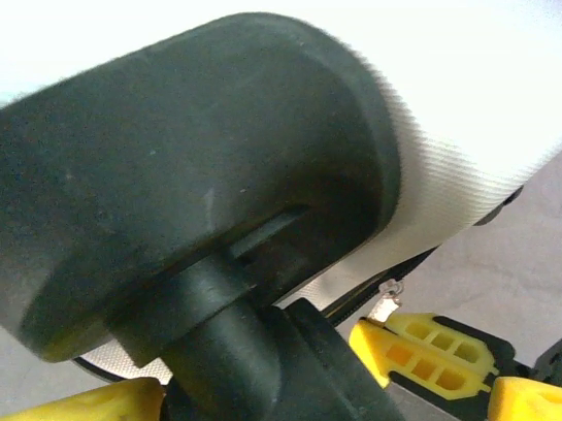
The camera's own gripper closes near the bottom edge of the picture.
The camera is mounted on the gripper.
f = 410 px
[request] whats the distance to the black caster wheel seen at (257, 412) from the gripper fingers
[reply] Roughly 27mm.
